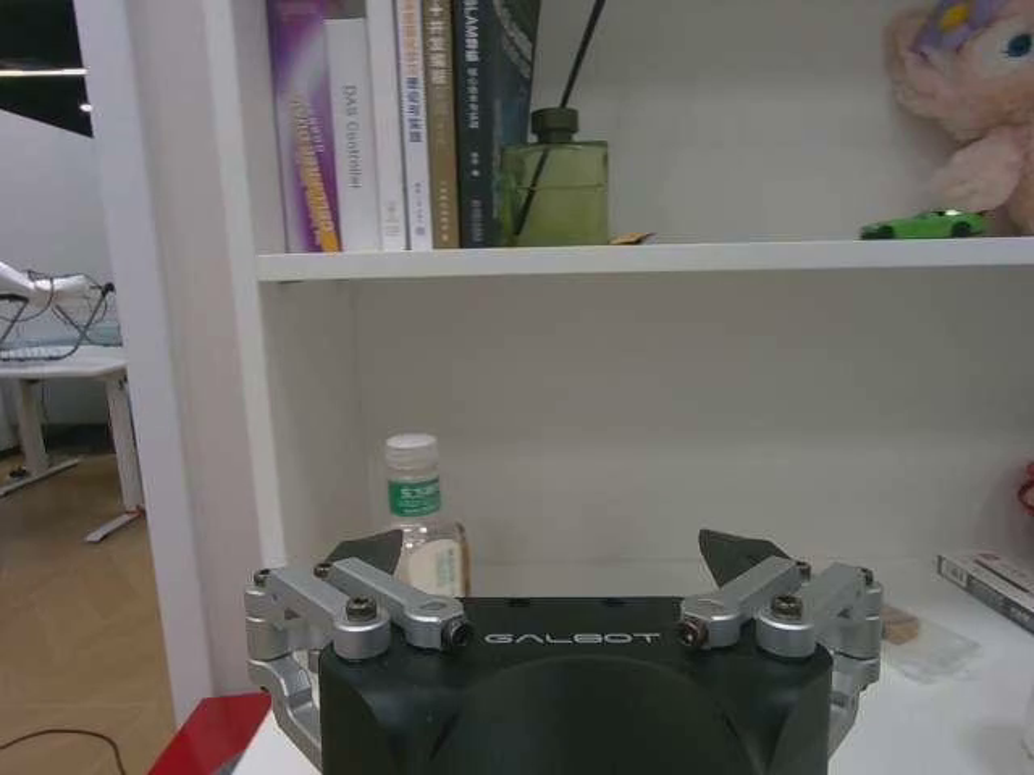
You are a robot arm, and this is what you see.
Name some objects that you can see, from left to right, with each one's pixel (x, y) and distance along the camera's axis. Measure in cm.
1. white desk: [107, 365]; 278.9 cm
2. red object: [218, 730]; 70.9 cm
3. book: [298, 41]; 46.3 cm
4. book: [346, 37]; 46.1 cm
5. book: [382, 115]; 46.6 cm
6. book: [412, 167]; 47.2 cm
7. clear plastic bottle: [433, 559]; 48.6 cm
8. book: [440, 67]; 45.8 cm
9. book: [495, 39]; 48.8 cm
10. green glass bottle: [554, 188]; 53.2 cm
11. clear plastic bag: [937, 653]; 53.1 cm
12. green toy car: [941, 223]; 46.8 cm
13. pink plush toy: [966, 67]; 56.9 cm
14. white desk: [971, 724]; 45.9 cm
15. book: [1002, 585]; 60.7 cm

